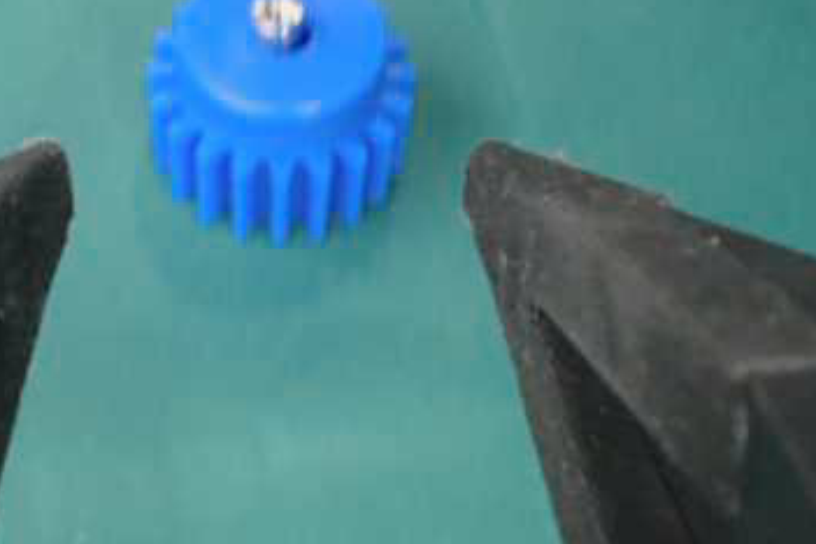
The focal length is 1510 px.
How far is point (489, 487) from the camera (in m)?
0.335
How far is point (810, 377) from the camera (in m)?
0.084
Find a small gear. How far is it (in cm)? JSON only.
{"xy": [280, 70], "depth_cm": 34.6}
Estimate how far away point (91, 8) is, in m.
0.411
